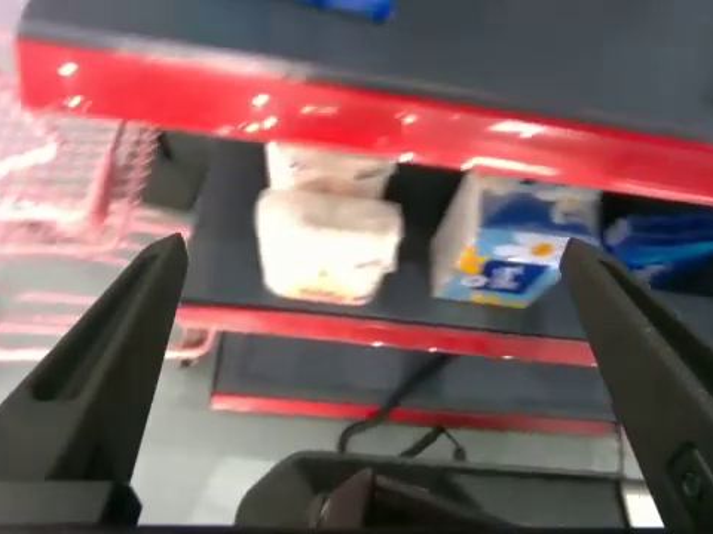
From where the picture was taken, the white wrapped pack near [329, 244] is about 56.6 cm away.
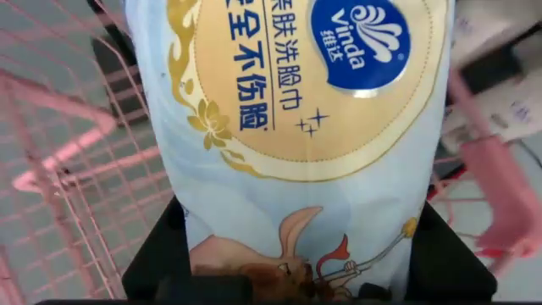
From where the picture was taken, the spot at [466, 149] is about 21.8 cm away.
